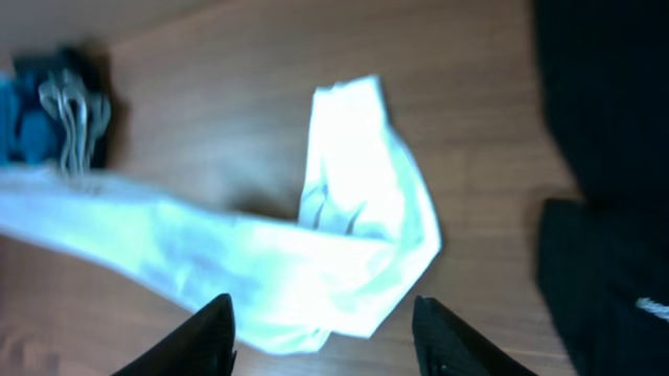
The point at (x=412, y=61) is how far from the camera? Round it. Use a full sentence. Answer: The range from the camera to the point at (x=412, y=61) is 42 cm.
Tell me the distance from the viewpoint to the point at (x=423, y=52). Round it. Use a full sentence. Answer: By my estimate, the point at (x=423, y=52) is 42 cm from the camera.
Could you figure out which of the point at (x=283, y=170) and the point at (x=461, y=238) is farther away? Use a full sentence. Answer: As for the point at (x=283, y=170) and the point at (x=461, y=238), the farther away is the point at (x=283, y=170).
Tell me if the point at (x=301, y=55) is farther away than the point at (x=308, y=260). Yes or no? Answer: yes
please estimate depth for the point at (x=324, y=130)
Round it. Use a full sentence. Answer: The depth of the point at (x=324, y=130) is 45 cm.
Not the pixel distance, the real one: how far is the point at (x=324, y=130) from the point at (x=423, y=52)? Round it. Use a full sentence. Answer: The real-world distance between the point at (x=324, y=130) and the point at (x=423, y=52) is approximately 16 cm.
